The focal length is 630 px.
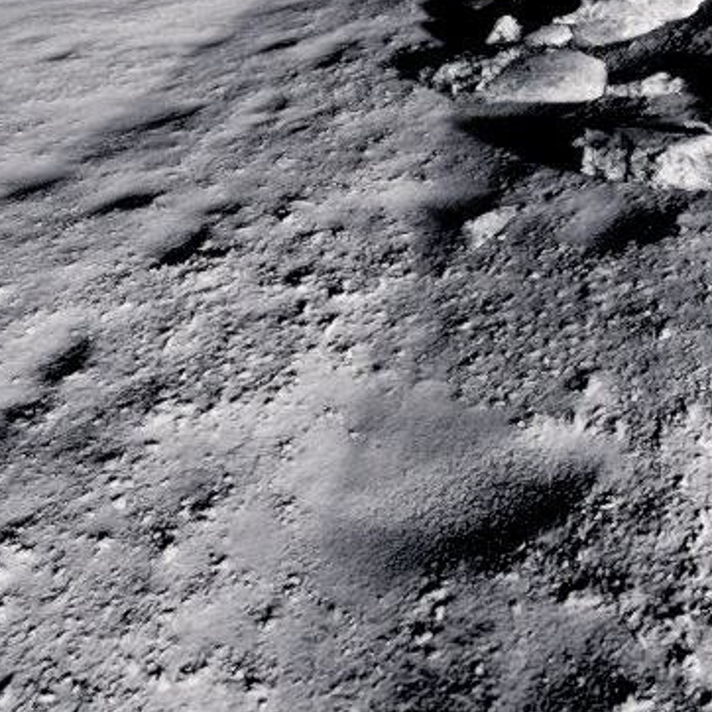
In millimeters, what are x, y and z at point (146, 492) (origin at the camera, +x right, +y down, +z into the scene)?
(-1151, 732, 3415)

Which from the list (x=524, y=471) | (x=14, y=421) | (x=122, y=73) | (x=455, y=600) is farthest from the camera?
(x=122, y=73)

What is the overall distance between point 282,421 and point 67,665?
160 centimetres

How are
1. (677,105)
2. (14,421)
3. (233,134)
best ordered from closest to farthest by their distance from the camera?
(14,421) → (677,105) → (233,134)

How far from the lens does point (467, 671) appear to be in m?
2.83

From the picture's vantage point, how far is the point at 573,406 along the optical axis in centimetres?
361

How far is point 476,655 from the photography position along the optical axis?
2.87 m

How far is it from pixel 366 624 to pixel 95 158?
17.7 ft

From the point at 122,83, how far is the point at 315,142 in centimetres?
341

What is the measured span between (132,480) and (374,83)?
5.45 meters

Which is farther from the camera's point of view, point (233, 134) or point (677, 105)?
point (233, 134)

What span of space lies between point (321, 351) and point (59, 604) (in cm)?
205

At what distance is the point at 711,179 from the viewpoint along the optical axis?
4.71 metres

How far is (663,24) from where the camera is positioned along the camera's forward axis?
21.8 feet

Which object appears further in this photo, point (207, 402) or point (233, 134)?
point (233, 134)

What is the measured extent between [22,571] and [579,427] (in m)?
2.91

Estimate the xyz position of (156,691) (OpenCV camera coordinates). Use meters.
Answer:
(-0.85, 1.39, 2.73)

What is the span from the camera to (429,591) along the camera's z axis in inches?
121

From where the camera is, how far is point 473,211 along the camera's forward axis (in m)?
5.08

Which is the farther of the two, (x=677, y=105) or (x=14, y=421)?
(x=677, y=105)

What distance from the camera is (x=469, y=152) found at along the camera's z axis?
5.76m

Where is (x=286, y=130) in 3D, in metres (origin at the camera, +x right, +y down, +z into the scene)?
(-0.75, -2.39, 6.41)

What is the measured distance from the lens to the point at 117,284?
4558 millimetres
